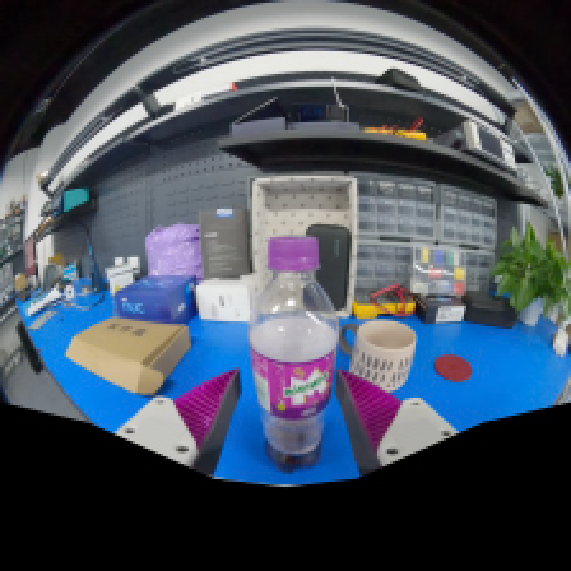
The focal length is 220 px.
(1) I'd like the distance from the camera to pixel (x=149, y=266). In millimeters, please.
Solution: 652
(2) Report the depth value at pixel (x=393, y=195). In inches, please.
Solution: 20.8
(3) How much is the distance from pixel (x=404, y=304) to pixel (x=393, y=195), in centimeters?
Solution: 29.9
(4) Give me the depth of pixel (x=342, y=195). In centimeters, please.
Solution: 53.7
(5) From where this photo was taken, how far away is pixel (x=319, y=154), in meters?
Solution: 0.592
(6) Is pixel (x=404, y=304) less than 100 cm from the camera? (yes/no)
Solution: Yes.
